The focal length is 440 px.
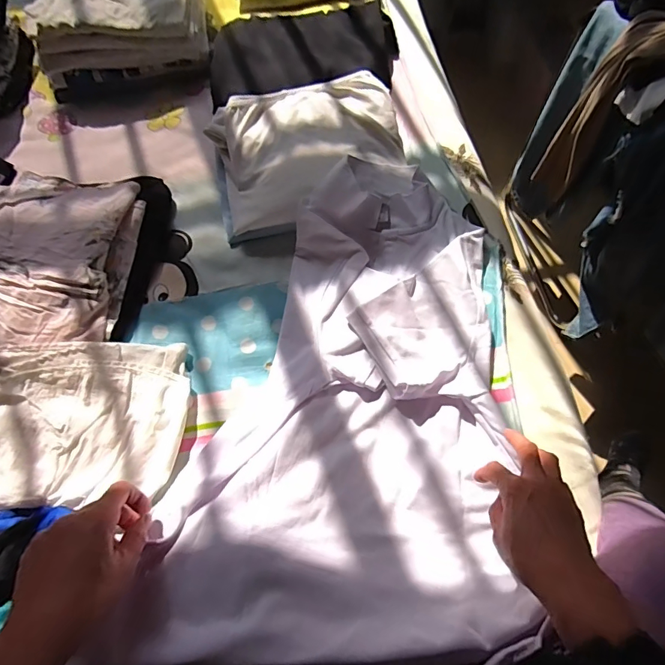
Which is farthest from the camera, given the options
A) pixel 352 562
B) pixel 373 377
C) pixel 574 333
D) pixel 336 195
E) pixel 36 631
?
pixel 574 333

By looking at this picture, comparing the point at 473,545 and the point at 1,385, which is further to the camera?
the point at 1,385

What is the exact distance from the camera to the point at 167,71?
903 millimetres

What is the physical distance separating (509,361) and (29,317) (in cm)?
64.6

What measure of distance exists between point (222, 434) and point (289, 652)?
23.2cm

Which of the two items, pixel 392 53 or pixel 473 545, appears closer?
pixel 473 545

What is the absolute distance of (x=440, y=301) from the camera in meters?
0.614

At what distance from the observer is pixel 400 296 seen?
60.8 centimetres

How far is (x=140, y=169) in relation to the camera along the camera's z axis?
805 mm

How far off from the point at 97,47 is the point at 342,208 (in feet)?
1.966

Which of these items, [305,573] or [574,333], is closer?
[305,573]

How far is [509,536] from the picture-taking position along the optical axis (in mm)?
360

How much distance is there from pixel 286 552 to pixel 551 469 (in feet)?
0.890

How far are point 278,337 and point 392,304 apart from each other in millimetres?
168

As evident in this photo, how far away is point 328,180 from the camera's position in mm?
635

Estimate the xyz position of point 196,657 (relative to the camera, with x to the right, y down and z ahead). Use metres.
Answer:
(-0.110, 0.268, 0.364)

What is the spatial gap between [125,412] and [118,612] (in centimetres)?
27.2

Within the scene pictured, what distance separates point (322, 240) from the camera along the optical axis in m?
0.652

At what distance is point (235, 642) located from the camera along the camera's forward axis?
1.227 feet

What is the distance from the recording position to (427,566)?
1.546 feet

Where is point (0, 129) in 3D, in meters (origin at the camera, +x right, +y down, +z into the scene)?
(-0.582, -0.358, 0.847)

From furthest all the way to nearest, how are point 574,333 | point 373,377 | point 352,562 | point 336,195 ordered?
point 574,333 > point 336,195 > point 373,377 > point 352,562

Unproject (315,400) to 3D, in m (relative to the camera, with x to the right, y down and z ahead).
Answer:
(-0.020, 0.087, 0.551)
